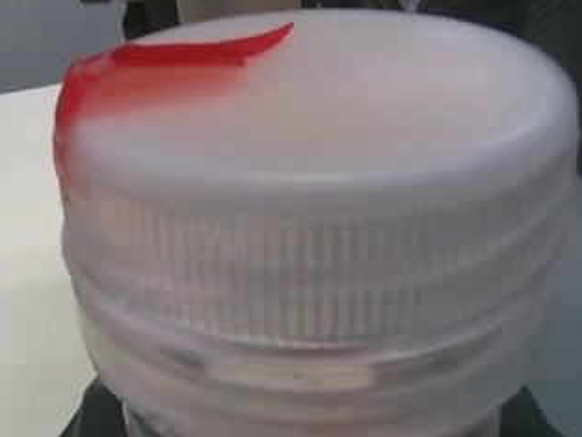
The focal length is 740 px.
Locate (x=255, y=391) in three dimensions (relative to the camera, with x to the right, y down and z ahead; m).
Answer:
(-0.003, 0.012, 0.051)

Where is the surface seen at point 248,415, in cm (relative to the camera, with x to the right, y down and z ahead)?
(-0.3, 1.4, 5.2)

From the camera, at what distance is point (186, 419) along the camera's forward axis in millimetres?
54

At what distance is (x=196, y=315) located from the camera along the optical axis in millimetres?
50

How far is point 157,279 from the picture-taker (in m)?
0.051

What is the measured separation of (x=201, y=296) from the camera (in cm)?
5.0

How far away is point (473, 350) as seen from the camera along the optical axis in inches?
2.10

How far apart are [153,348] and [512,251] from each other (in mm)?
26

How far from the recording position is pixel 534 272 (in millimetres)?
55

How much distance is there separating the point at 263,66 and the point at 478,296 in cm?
2.5

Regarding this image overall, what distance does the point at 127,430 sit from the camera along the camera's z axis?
0.063m

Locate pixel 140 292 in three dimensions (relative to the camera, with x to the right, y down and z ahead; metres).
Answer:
(-0.011, 0.005, 0.051)

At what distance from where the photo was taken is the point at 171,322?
0.051 meters

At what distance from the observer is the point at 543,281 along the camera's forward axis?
57 millimetres
